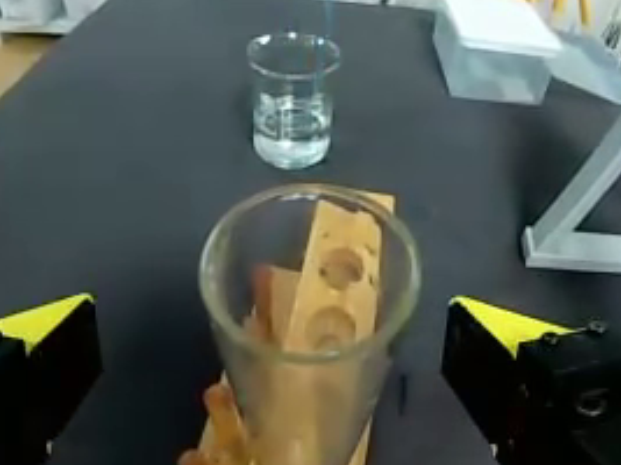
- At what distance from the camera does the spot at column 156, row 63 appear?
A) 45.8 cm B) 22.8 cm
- A
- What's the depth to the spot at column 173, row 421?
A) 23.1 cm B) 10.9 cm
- A
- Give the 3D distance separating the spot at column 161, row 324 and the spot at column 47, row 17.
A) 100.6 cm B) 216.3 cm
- B
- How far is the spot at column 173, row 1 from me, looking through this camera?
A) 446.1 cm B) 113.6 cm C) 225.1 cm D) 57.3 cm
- D
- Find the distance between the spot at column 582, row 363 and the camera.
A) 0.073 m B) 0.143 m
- A
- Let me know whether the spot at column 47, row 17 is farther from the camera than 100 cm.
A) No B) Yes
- B
